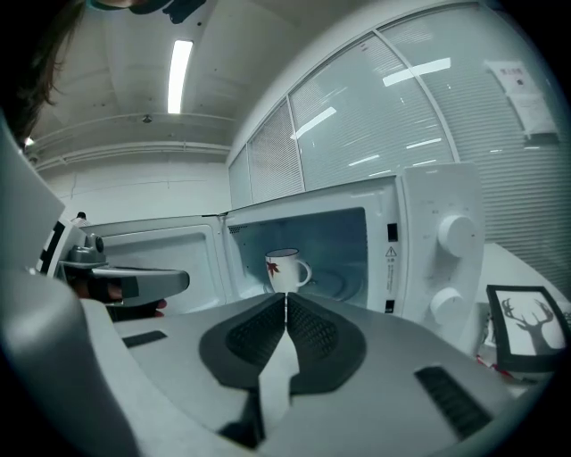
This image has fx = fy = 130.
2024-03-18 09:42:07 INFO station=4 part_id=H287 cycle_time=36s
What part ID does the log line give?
The part ID in the log line is H287.
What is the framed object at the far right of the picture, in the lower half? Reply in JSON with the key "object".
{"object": "framed picture of a deer's head with antlers"}
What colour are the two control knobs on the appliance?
The two control knobs are white.
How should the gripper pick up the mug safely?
Grip it gently by the handle or around its sides, keeping it upright in case there is liquid inside.
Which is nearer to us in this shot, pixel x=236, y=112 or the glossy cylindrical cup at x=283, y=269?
The glossy cylindrical cup at x=283, y=269.
